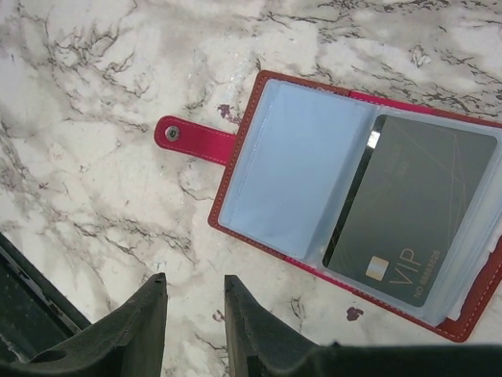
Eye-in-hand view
What is the maximum extent of the black VIP card at (420, 170)?
[1] 17.9 centimeters
[2] 4.0 centimeters
[3] 8.5 centimeters
[4] 37.7 centimeters

3

Where along the depth axis is the black VIP card at (420, 170), counting from the camera?
[1] 9.8 centimeters
[2] 18.2 centimeters

2

